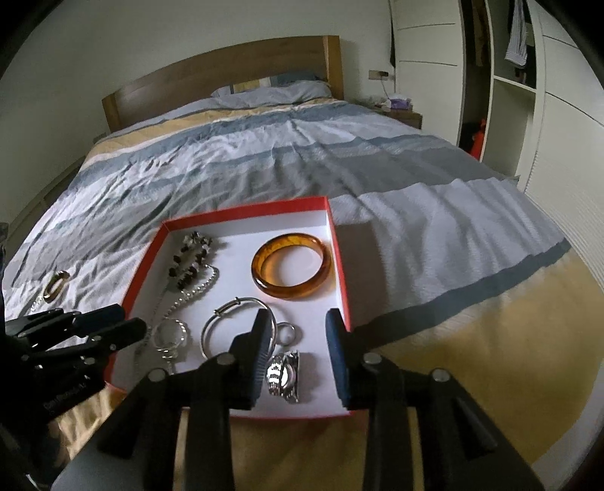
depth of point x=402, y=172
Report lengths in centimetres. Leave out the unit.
34.7
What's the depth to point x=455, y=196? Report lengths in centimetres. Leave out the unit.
28.1
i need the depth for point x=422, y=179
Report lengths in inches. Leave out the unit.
12.8
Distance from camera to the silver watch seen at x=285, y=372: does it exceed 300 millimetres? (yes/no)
no
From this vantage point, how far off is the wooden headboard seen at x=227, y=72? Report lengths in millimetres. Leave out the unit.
1174
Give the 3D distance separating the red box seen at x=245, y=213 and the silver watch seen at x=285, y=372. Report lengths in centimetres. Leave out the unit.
17.5
